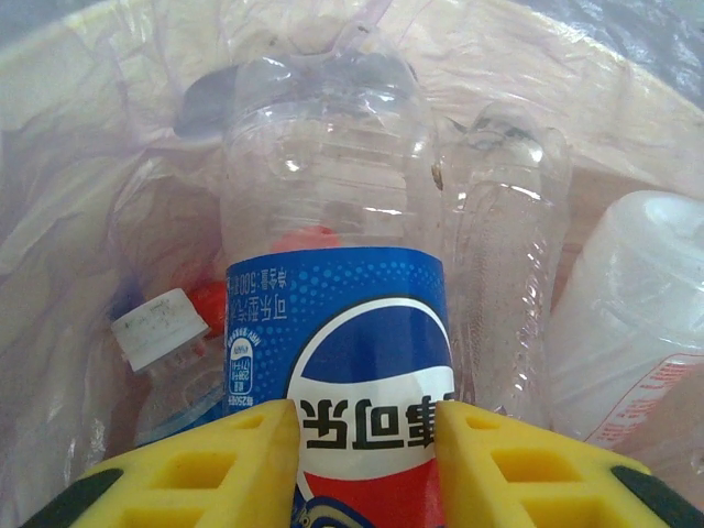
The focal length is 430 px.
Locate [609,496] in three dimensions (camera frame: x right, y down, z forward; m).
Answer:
(0.033, 0.030, 0.055)

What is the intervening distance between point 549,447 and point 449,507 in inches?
0.91

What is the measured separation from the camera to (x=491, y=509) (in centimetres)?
5.5

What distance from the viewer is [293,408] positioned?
0.09 m

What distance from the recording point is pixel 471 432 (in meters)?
0.07

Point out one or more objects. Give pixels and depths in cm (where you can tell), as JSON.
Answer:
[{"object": "pale bag", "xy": [77, 165]}, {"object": "blue label", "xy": [330, 275], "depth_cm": 7.0}]

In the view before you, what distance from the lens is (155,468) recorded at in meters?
0.06

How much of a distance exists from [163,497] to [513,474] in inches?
2.11

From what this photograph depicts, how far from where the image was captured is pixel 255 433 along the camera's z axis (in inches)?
2.95

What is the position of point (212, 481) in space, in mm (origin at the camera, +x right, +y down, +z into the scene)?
(-24, 36, 71)

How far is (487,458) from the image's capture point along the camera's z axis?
66 millimetres

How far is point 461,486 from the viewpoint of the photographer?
0.226 feet

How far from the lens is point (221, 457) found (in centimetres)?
7.0
